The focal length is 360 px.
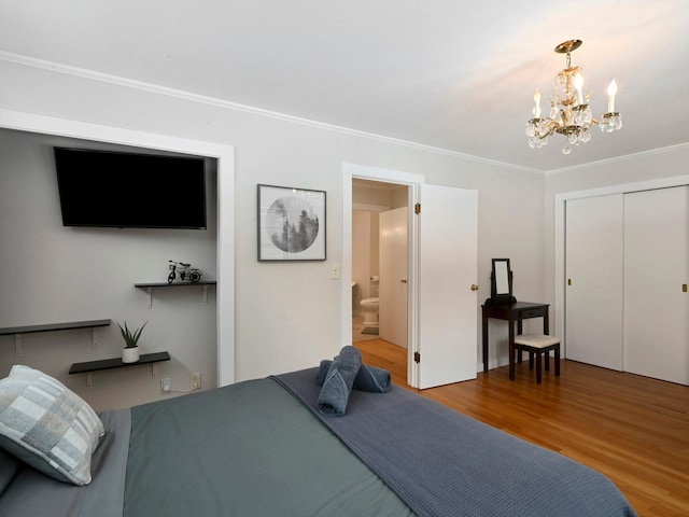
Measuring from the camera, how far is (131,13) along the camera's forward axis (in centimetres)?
164

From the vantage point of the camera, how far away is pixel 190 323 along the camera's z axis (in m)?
2.94

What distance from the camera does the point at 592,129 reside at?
320cm

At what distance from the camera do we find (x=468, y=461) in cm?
114

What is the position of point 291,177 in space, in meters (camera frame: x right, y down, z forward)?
(-0.43, -0.65, 2.85)

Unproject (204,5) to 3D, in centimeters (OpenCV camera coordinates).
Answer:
(-63, -113, 160)

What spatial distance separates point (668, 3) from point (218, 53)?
2138 millimetres

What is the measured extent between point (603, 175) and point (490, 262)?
5.48 ft

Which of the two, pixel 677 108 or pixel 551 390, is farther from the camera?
pixel 551 390

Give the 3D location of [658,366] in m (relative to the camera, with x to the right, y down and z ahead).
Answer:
(3.33, 1.15, 3.79)

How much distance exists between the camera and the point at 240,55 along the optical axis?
1.99 metres

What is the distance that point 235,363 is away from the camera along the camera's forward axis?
2629 mm

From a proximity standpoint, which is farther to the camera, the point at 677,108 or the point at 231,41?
the point at 677,108

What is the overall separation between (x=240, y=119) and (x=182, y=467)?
229cm

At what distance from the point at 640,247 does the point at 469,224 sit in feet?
6.29

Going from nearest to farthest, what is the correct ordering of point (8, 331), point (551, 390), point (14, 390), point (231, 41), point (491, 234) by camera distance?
point (14, 390)
point (231, 41)
point (8, 331)
point (551, 390)
point (491, 234)

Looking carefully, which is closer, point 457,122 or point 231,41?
point 231,41

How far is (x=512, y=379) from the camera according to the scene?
12.3ft

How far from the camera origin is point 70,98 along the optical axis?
213 centimetres

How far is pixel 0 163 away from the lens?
92.9 inches

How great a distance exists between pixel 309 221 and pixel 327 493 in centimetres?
217

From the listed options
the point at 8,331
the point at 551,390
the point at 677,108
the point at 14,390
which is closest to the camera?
the point at 14,390

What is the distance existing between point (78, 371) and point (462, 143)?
370 cm
